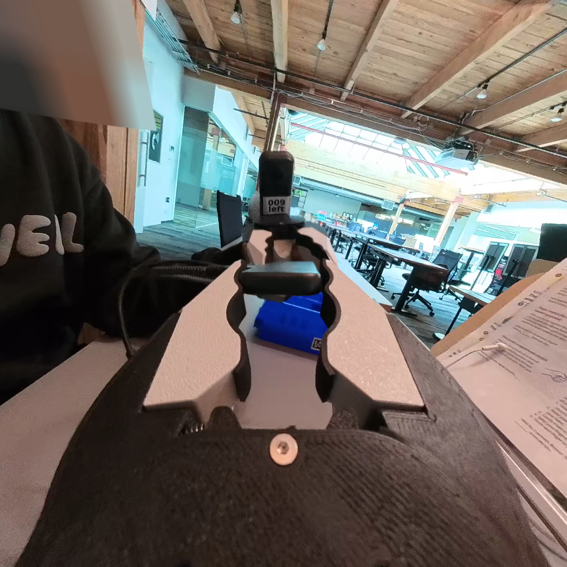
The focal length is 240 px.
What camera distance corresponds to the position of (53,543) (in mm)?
41

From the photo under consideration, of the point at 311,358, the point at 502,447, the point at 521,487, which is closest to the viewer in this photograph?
the point at 521,487

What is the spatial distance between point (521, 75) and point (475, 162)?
1316mm

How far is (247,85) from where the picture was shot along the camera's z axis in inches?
182.56

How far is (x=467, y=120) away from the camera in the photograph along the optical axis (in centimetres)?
457.7

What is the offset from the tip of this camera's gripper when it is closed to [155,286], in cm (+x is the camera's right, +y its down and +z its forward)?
(-21.4, 1.9, 24.5)

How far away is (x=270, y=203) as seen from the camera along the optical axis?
0.335 m

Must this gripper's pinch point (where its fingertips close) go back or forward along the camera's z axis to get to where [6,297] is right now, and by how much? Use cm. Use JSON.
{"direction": "forward", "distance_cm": 12.4}

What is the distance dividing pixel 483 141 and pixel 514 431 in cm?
653.8

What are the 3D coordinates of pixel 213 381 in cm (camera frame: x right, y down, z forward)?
(-2.0, 2.7, 6.7)

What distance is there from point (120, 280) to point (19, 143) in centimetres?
20.5

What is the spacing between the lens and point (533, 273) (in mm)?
1571

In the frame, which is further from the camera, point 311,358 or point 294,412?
point 311,358

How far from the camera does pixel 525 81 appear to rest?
3378mm

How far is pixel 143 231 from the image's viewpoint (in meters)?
4.129

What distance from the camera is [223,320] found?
0.289 ft

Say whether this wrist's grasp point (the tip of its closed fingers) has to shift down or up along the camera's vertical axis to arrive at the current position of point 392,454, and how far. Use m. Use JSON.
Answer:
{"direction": "down", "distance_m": 0.050}

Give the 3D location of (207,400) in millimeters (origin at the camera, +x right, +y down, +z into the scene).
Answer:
(-21, 32, 64)

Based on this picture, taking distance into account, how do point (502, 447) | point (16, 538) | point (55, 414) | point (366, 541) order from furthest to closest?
point (55, 414) → point (502, 447) → point (16, 538) → point (366, 541)

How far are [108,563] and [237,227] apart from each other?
1664 mm

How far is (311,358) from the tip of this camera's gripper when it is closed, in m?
0.392

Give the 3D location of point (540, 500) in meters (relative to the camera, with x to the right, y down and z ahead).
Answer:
(0.217, 0.183, 0.201)

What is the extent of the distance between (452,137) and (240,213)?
17.735 feet

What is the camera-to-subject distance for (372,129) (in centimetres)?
481.2

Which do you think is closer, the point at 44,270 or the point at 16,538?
the point at 16,538

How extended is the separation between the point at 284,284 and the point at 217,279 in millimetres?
31
